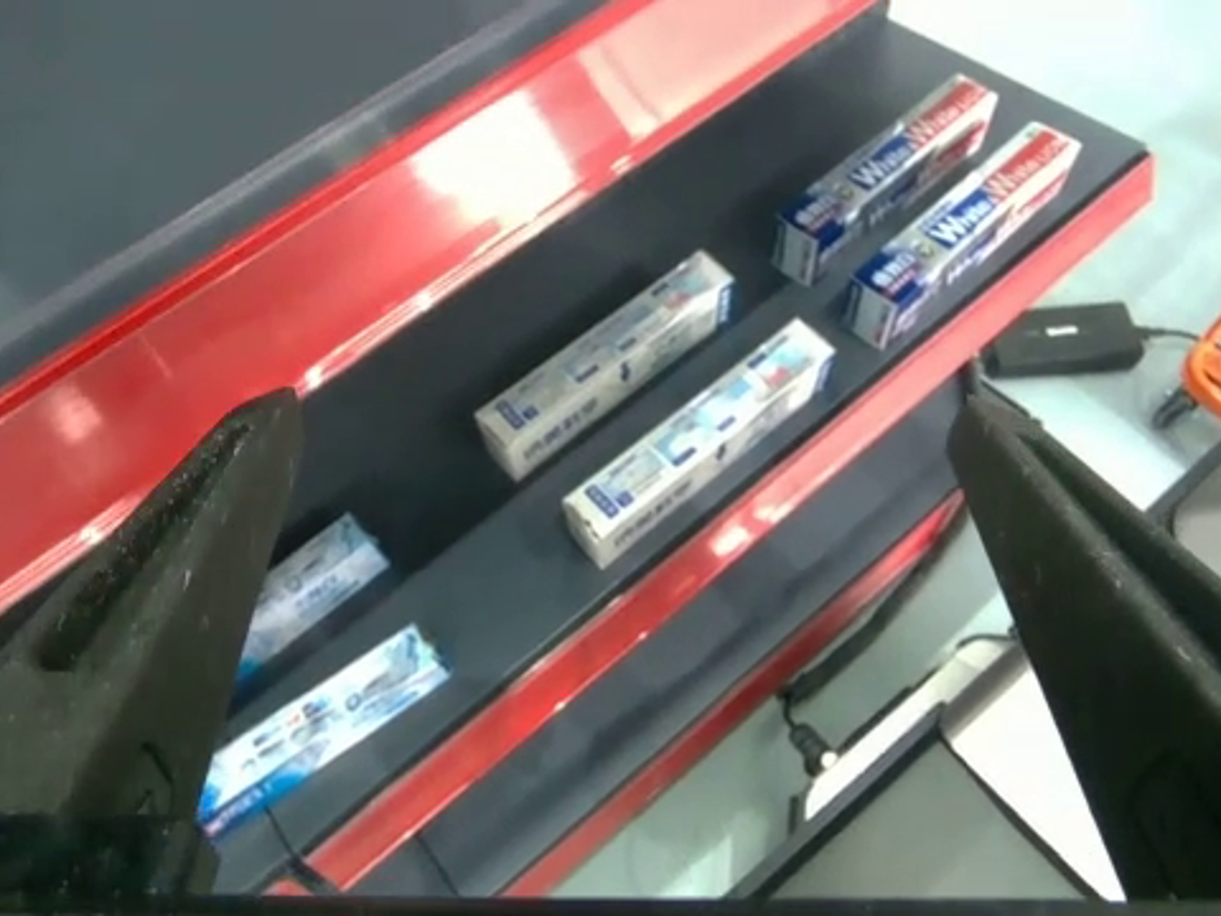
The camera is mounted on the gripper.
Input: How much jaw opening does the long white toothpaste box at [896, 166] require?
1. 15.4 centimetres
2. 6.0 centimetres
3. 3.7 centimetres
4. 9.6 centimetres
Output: 2
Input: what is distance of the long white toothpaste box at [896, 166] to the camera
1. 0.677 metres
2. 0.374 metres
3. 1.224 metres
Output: 1
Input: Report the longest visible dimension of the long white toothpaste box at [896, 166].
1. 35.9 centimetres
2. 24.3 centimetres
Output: 2
